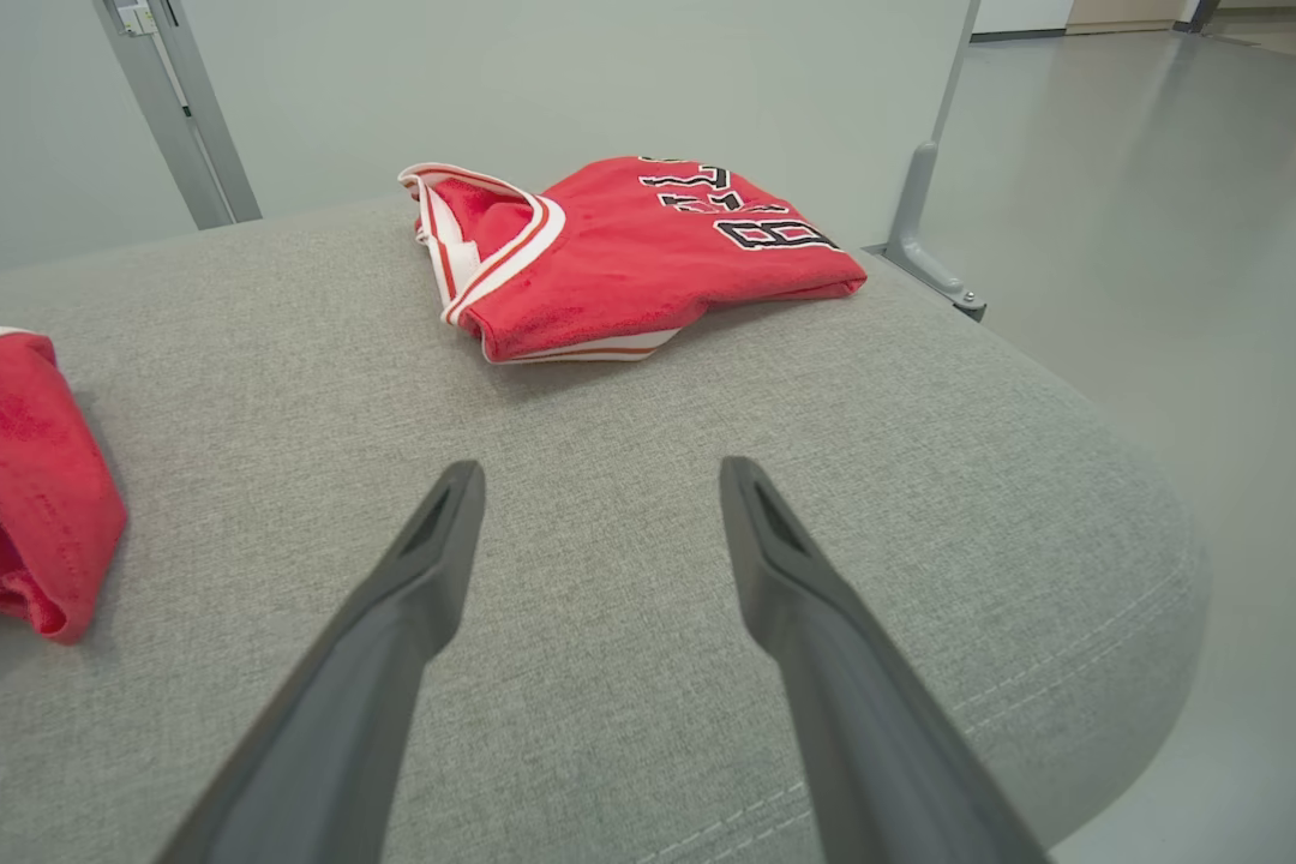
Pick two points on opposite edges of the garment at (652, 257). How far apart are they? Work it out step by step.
Physical span ≈ 21.4 cm
Edges: (432, 264), (843, 251)
Span in the image = √((843 − 432)² + (264 − 251)²) = 411 px
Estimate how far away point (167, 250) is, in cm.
36.7
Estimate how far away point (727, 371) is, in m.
0.268
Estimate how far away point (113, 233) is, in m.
0.619
